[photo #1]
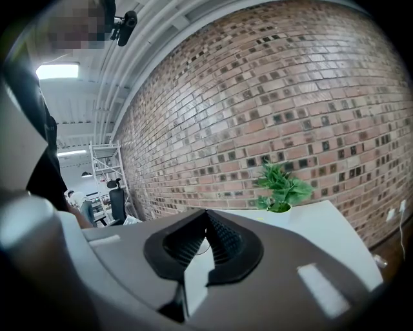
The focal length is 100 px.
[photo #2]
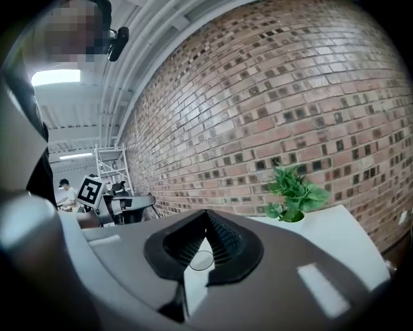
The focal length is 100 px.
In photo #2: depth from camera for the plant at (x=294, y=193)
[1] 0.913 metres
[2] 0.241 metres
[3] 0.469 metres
2

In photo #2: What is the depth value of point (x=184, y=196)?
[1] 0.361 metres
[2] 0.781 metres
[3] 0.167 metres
2

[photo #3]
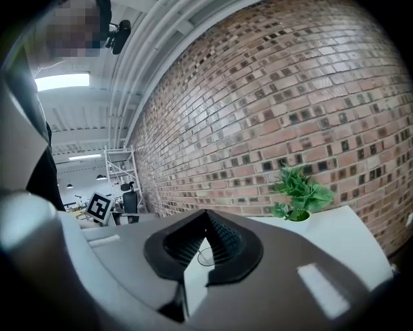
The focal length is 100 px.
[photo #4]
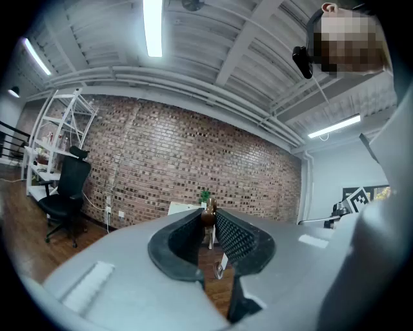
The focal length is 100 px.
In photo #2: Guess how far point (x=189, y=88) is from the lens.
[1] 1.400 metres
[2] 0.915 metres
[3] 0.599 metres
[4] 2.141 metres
3

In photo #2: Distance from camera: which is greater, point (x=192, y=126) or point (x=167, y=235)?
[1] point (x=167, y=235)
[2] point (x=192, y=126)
2

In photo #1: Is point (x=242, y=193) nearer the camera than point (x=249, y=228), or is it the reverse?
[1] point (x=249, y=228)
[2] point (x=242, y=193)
1

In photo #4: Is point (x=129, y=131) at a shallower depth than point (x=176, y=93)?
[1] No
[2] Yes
2

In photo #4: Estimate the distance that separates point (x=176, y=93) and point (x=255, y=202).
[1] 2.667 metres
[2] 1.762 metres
1

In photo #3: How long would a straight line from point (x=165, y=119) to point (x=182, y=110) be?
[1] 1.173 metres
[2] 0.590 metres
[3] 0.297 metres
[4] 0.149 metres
3

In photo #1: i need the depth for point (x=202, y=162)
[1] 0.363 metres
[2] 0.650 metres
2

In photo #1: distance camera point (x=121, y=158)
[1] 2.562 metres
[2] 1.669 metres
2

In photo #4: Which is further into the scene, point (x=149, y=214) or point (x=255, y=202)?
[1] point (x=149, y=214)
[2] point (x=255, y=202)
2

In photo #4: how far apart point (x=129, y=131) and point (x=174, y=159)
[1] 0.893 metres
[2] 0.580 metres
1

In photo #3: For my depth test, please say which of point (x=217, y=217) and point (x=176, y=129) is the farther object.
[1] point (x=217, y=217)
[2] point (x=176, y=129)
2

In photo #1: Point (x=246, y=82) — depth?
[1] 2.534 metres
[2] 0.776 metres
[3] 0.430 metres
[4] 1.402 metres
3

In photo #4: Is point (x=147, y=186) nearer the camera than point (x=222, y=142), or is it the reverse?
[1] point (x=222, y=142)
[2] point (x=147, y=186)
2

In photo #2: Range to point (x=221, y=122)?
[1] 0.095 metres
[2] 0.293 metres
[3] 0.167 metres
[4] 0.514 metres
4

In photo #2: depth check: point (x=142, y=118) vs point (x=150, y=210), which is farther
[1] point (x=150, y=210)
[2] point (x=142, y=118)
1

